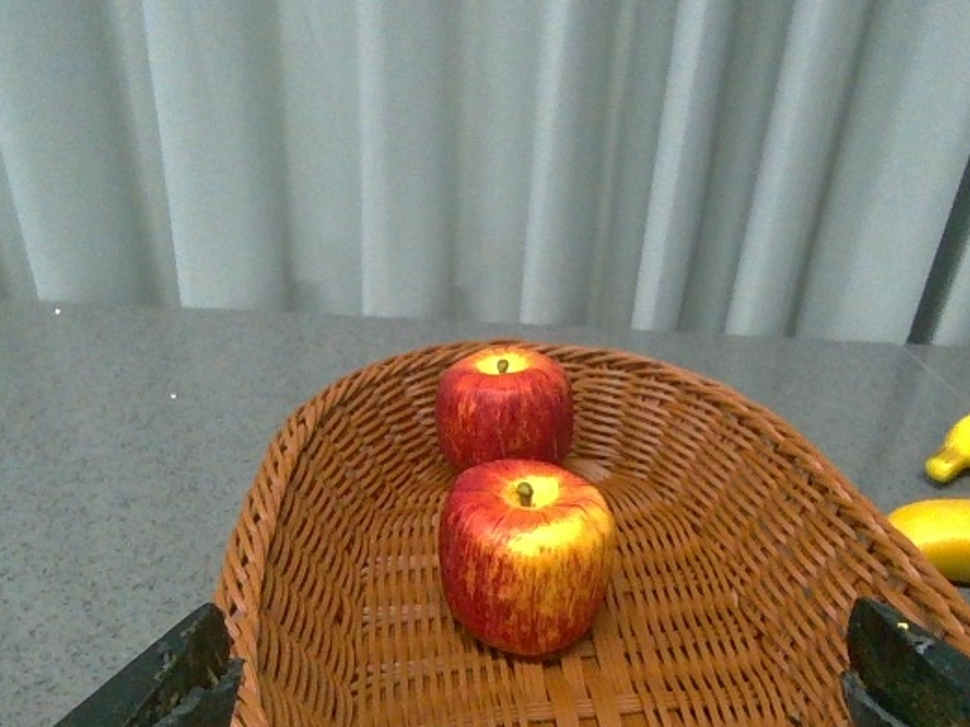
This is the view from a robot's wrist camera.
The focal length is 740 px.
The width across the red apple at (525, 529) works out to 2.5 inches.
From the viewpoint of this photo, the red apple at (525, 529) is 10.5 inches away.
